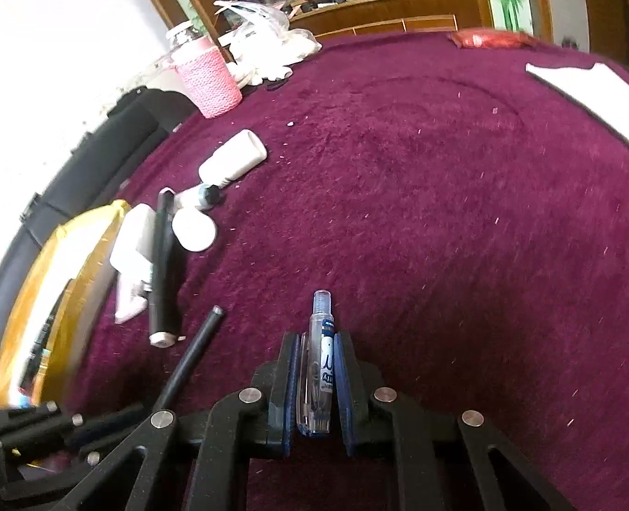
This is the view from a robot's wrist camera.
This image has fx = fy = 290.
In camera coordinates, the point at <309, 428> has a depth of 10.0 cm.
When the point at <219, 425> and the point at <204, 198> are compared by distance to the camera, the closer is the point at <219, 425>.
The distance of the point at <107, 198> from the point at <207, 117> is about 87.2 cm.
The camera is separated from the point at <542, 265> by 11.3 cm.
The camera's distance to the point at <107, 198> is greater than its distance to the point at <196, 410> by 84.8 cm.
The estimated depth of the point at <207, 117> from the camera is 44.3 cm.
